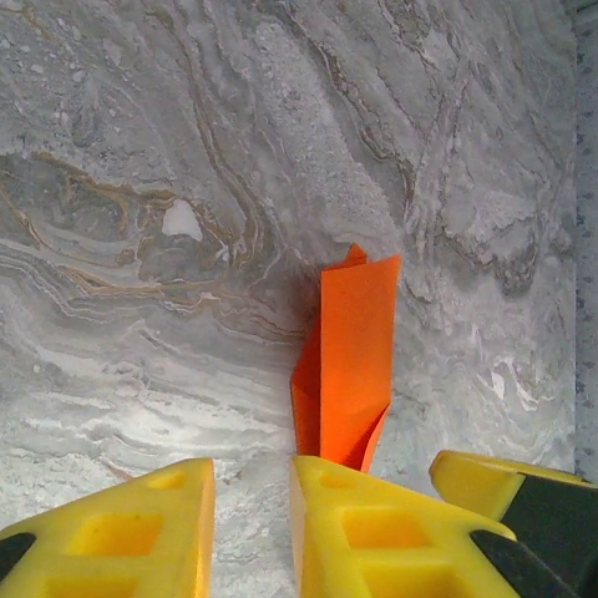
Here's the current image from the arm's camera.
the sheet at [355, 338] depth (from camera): 28 cm
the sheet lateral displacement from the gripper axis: Right 6 cm
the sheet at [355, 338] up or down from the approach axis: Down
